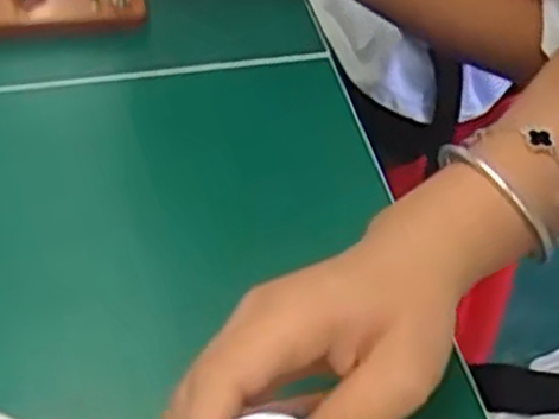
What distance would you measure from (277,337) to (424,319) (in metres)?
0.06

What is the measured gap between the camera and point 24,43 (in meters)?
0.51

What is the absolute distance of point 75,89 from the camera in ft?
1.64

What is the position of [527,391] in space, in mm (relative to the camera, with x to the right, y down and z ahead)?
(113, 85, 437)

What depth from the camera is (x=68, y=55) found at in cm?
50.6

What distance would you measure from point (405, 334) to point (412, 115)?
1.504 feet

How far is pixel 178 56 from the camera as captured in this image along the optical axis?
52.2 centimetres

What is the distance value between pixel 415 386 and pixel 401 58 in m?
0.45

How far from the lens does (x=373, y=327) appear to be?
28.7cm

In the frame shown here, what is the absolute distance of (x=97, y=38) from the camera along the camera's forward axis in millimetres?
514

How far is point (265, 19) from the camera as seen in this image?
1.767 ft

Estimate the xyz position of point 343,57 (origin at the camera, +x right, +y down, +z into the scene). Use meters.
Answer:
(0.051, -0.127, 0.730)

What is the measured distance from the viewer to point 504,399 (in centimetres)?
44.0

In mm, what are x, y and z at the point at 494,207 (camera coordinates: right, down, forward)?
(79, -1, 346)

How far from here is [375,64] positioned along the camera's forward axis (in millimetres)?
728
